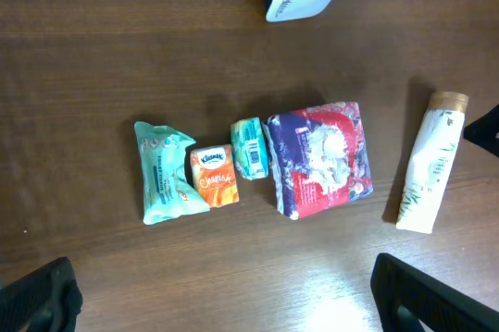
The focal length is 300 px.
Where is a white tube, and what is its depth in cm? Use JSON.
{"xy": [438, 138], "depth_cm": 43.6}
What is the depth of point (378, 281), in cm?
9.3
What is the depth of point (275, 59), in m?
0.422
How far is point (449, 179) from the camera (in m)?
0.490
